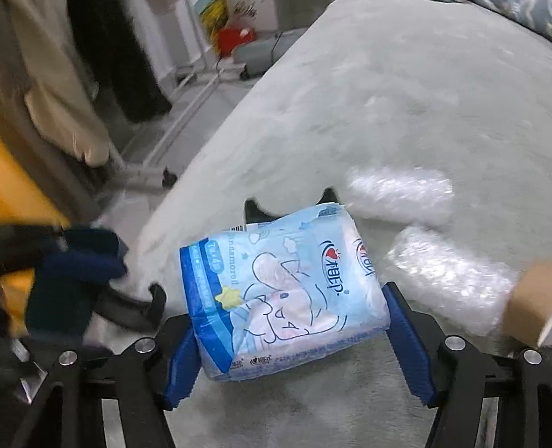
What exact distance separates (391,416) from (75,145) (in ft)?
2.416

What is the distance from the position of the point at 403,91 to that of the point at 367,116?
0.201 feet

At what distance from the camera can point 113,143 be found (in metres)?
0.920

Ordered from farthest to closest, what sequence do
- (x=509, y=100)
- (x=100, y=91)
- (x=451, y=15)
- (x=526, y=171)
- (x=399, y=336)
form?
(x=100, y=91), (x=451, y=15), (x=509, y=100), (x=526, y=171), (x=399, y=336)

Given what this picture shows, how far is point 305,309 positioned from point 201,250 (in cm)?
4.2

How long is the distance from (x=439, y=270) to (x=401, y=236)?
1.05 inches

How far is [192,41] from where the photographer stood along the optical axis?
44.91 inches

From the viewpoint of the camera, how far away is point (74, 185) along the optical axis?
702mm

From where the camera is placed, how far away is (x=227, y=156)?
0.755ft

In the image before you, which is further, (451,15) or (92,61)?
(92,61)

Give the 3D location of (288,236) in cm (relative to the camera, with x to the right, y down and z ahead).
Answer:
(0.5, 0.5, 10.5)

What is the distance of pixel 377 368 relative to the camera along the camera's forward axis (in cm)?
11.7

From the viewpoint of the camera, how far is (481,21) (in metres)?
0.394

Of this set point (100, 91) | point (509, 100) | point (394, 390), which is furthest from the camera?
point (100, 91)

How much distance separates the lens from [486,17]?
0.421 metres

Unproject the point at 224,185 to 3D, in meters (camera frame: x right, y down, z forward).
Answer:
(-0.038, -0.028, 0.207)

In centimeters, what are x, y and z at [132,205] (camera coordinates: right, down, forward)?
(-46.9, -5.4, 85.4)

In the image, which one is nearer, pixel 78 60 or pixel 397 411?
pixel 397 411

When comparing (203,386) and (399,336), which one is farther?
(203,386)

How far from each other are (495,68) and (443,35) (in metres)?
0.122

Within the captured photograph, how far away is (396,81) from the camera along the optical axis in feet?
0.834

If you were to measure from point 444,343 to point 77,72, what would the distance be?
2.491ft

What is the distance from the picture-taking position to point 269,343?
0.089m
